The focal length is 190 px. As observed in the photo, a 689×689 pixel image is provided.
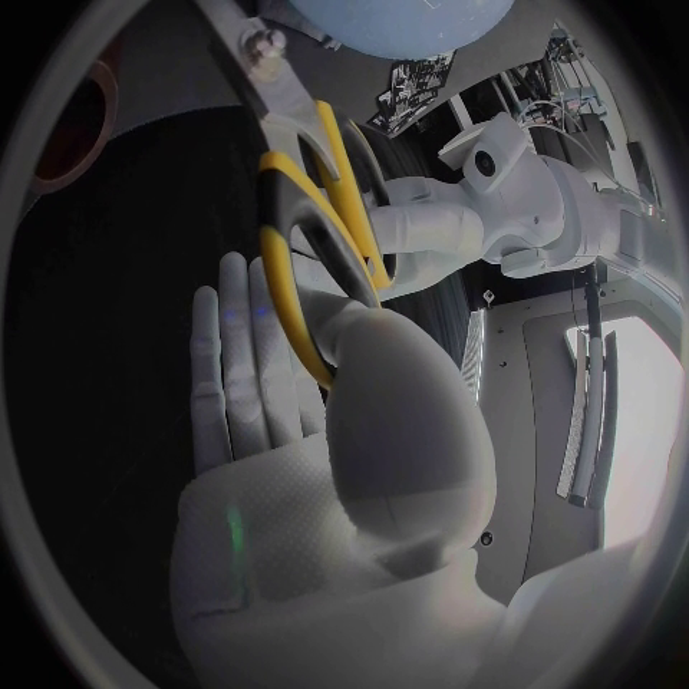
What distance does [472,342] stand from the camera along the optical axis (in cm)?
216.9

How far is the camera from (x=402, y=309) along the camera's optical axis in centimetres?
107.3

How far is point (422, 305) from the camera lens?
1.283 m

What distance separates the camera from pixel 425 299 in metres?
1.327

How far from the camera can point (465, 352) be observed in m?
2.108

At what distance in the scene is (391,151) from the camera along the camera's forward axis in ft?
4.481

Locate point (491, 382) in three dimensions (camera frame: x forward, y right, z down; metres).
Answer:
(1.576, 1.532, 0.312)

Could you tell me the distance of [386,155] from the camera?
1.285 m

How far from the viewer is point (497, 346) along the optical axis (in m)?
1.863

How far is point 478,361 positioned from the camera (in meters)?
1.881
